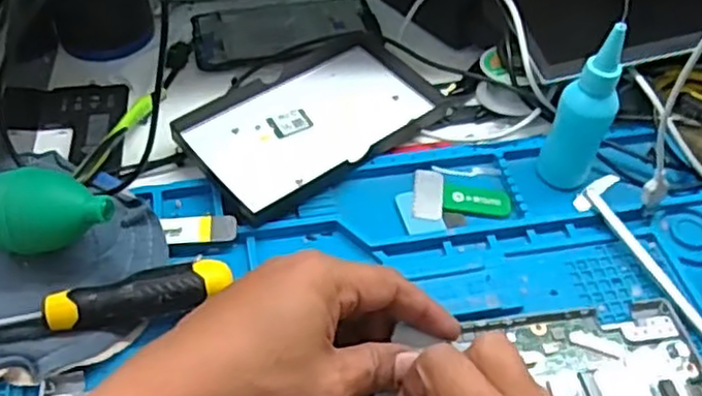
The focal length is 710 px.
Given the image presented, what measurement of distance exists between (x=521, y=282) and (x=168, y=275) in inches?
8.43

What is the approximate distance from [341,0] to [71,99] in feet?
0.808

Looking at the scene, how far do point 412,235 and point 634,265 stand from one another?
0.461 feet

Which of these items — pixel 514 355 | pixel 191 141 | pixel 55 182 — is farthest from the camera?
pixel 191 141

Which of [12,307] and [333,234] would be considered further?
[333,234]

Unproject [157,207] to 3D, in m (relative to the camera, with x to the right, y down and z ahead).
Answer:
(-0.130, 0.006, 0.470)

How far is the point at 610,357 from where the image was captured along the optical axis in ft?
1.337

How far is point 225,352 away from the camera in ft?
0.944

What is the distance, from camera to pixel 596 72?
1.449ft

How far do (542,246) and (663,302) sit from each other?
7.7 centimetres

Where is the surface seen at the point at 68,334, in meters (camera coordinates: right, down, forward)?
(-0.160, 0.077, 0.396)

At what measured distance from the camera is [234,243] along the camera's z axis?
0.452 metres

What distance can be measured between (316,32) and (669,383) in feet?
1.233

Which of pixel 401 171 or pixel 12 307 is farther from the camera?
pixel 401 171

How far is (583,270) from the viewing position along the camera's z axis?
457 millimetres

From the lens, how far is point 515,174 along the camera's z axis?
50.1cm

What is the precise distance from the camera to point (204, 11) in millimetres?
619

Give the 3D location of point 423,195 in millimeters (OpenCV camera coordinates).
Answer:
(49, -1, 489)

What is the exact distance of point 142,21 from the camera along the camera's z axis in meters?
0.606

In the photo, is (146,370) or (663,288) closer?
(146,370)

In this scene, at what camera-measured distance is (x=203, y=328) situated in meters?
0.292

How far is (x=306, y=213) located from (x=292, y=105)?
0.095m

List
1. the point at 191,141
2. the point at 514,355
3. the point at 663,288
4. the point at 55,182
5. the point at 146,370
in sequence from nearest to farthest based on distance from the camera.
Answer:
the point at 146,370, the point at 514,355, the point at 55,182, the point at 663,288, the point at 191,141
